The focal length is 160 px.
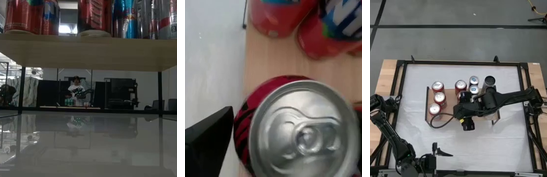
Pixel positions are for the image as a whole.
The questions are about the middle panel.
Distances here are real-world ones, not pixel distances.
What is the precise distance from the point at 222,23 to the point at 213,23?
0.017 metres

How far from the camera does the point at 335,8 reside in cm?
13.5

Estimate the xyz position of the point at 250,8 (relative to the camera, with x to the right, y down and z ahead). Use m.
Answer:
(-0.027, -0.095, 0.187)

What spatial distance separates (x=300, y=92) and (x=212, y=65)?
28.5 centimetres

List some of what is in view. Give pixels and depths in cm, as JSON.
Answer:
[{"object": "can lid", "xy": [302, 130], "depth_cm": 7.3}]

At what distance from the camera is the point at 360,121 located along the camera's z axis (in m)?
0.085

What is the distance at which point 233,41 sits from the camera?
34.0 cm

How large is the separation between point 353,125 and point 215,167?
71 millimetres

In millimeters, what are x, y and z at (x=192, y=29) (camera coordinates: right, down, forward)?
(-166, -120, 322)

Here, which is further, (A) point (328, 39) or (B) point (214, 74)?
(B) point (214, 74)

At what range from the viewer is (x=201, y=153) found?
63 mm

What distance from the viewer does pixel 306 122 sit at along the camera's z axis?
2.91 inches

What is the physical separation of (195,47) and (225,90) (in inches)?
4.24

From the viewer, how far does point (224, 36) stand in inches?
13.25

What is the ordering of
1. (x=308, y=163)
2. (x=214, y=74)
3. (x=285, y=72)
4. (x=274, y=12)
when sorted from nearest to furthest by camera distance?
(x=308, y=163), (x=274, y=12), (x=285, y=72), (x=214, y=74)

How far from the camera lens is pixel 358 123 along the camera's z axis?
8.5 cm

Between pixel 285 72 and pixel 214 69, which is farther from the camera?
pixel 214 69

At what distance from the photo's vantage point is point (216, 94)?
31.8 centimetres
